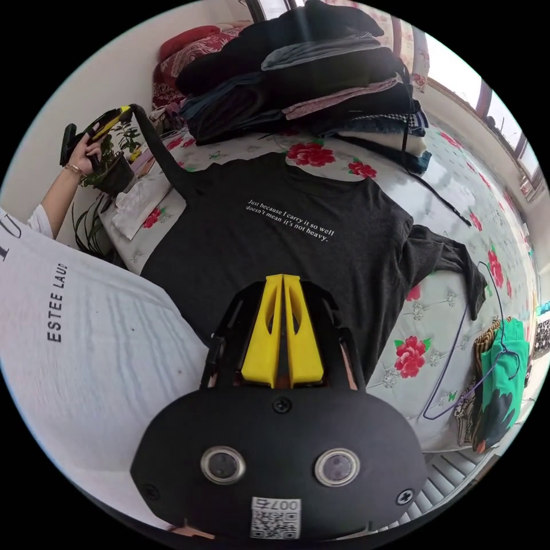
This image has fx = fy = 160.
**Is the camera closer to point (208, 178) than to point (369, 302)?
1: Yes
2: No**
2

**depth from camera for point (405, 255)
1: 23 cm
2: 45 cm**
1

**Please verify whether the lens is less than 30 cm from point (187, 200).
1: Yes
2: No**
2

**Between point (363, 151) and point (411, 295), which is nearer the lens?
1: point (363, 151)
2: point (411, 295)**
2

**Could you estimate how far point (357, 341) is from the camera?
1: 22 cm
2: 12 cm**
1

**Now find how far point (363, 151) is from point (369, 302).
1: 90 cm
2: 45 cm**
2

